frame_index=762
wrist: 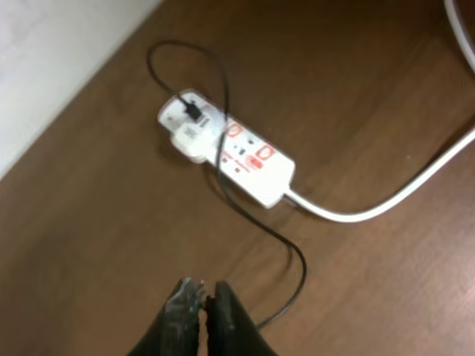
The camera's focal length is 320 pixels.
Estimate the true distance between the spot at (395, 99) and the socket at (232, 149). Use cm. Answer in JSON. {"value_cm": 21.3}
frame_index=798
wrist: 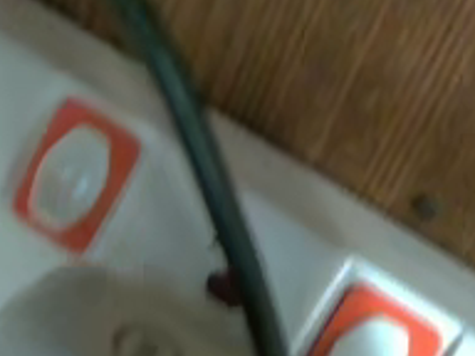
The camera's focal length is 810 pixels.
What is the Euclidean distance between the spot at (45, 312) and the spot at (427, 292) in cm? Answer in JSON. {"value_cm": 5.3}
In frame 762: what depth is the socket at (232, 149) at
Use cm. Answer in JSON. {"value_cm": 41.5}
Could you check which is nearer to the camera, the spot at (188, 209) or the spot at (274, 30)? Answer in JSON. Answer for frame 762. {"value": "spot at (188, 209)"}
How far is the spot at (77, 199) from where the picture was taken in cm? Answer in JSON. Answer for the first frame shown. {"value_cm": 47.2}
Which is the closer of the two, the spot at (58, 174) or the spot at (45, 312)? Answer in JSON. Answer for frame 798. {"value": "spot at (45, 312)"}
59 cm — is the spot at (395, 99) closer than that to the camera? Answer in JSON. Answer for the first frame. {"value": true}
